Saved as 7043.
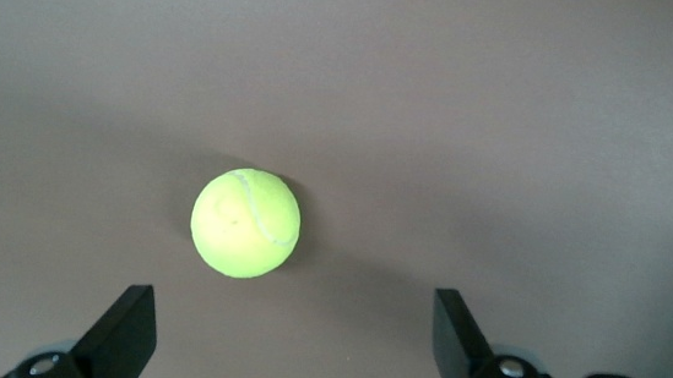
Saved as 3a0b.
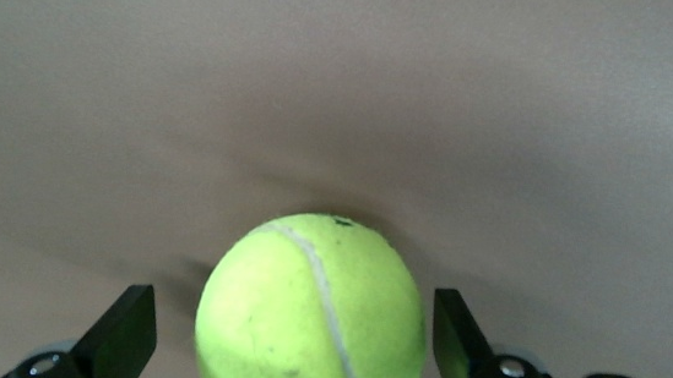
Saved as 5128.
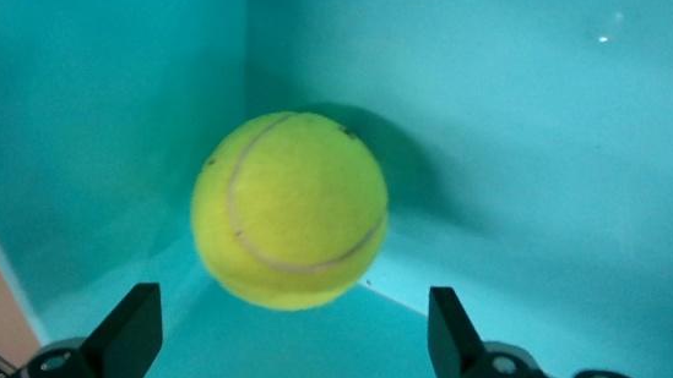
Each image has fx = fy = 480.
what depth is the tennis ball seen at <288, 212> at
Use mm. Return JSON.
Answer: {"estimate_mm": 143}
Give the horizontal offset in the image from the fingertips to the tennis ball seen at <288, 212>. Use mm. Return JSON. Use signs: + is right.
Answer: {"right_mm": -2}
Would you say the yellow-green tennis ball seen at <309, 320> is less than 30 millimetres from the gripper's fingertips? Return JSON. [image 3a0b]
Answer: {"estimate": false}
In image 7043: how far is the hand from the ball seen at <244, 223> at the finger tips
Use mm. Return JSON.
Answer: {"estimate_mm": 99}
